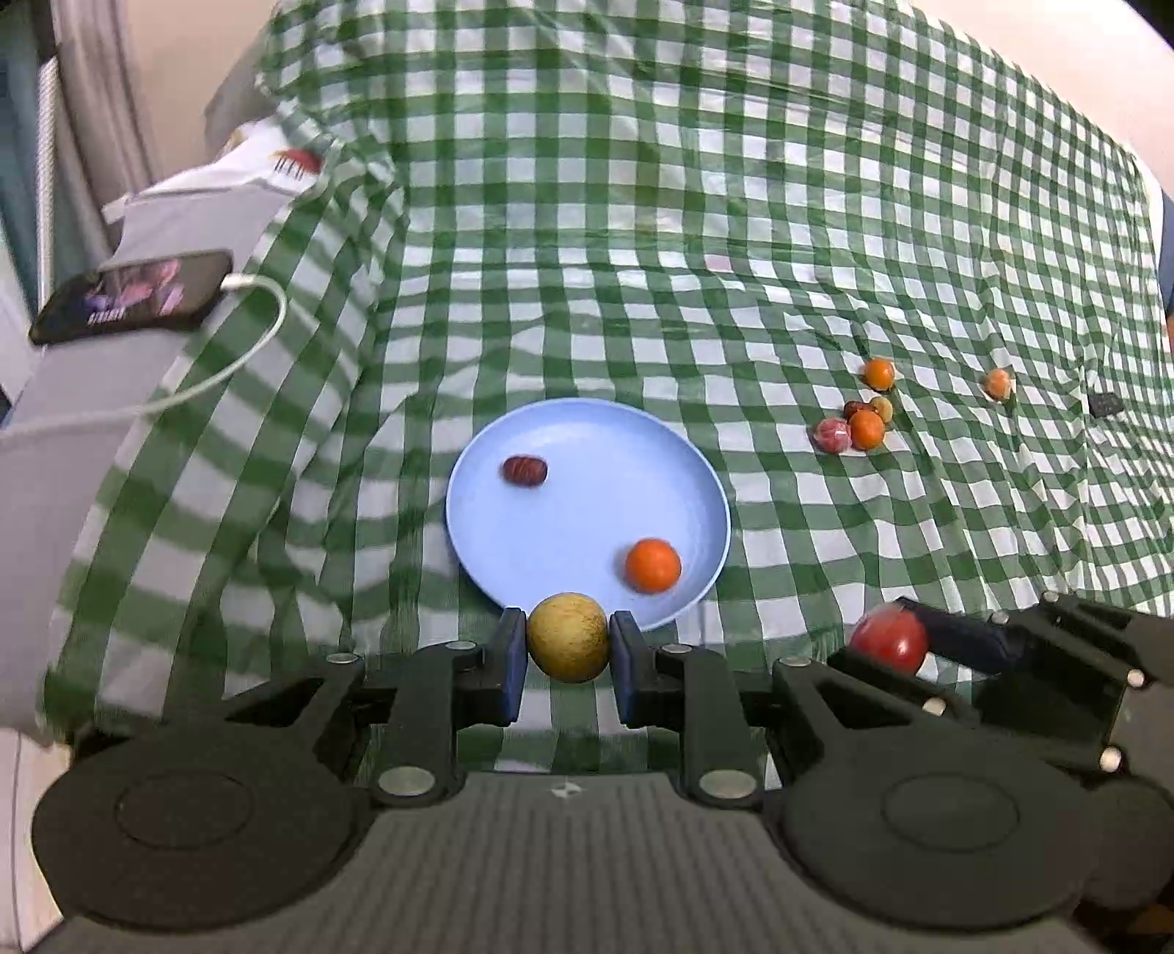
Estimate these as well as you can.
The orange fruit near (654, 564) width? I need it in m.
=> ~0.036 meters
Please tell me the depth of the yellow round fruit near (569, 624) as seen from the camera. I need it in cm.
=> ~13.2 centimeters
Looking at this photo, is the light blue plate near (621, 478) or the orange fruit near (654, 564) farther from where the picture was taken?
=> The light blue plate
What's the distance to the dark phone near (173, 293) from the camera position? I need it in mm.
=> ~265 millimeters
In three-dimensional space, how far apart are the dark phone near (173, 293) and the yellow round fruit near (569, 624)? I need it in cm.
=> ~32.9 centimeters
